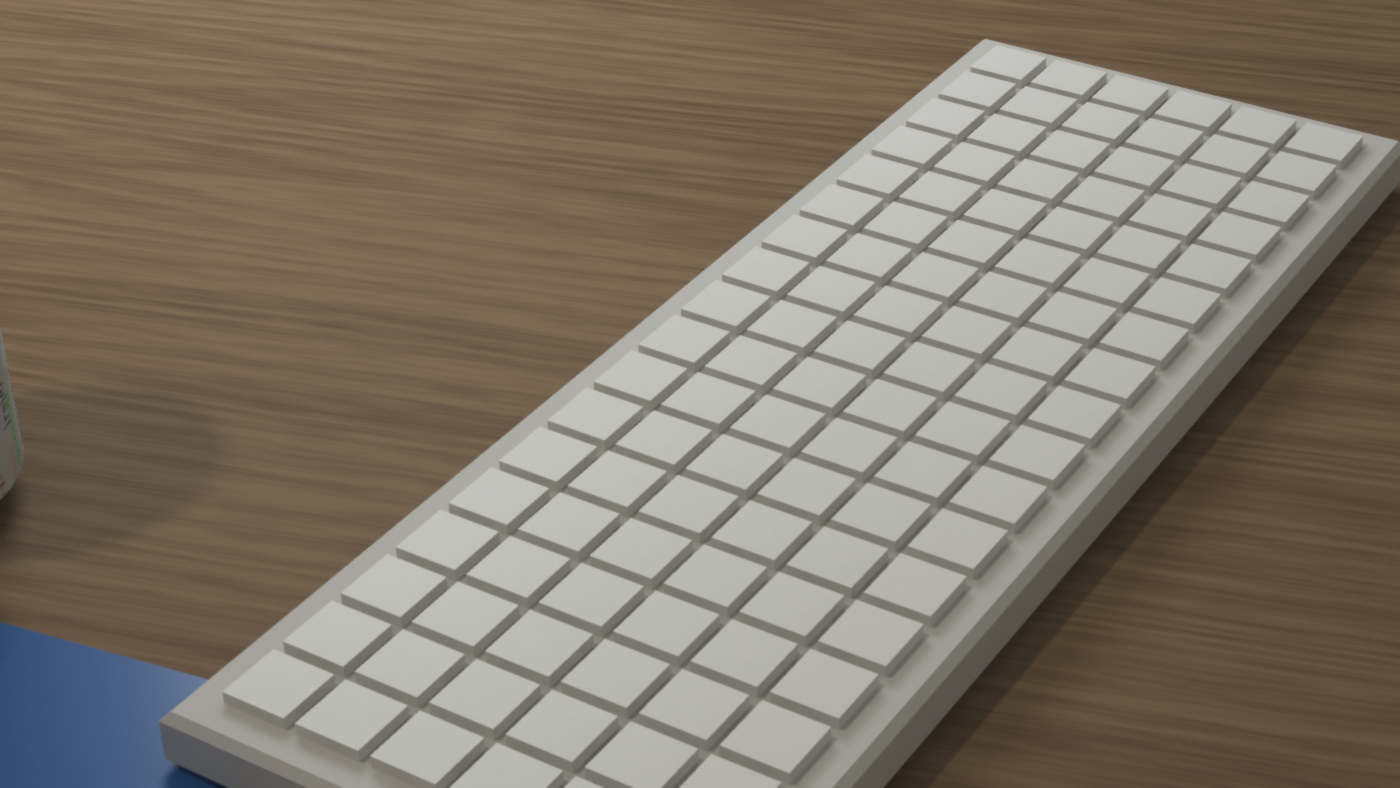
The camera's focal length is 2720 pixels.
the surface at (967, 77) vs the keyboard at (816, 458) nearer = the keyboard at (816, 458)
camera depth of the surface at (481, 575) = 58.1 cm
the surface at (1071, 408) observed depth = 62.9 cm
